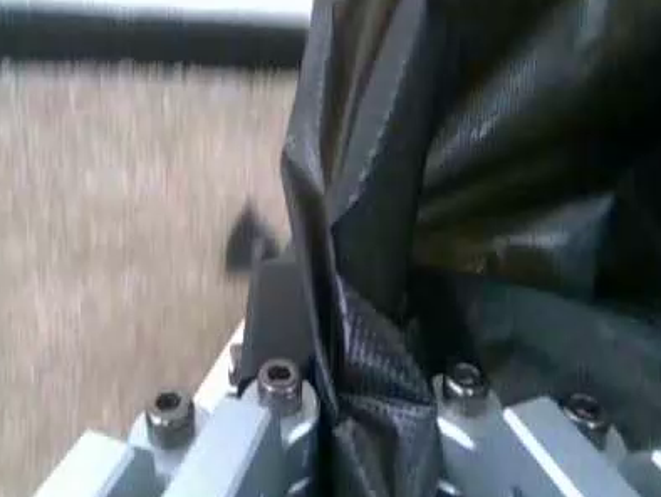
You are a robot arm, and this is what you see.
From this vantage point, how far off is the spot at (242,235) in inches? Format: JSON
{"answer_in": 17.1}
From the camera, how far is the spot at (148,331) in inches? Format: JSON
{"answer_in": 15.1}
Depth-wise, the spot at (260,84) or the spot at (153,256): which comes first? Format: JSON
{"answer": "spot at (153,256)"}
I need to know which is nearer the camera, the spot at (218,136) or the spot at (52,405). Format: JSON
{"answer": "spot at (52,405)"}
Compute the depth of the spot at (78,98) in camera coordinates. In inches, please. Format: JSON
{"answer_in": 17.1}
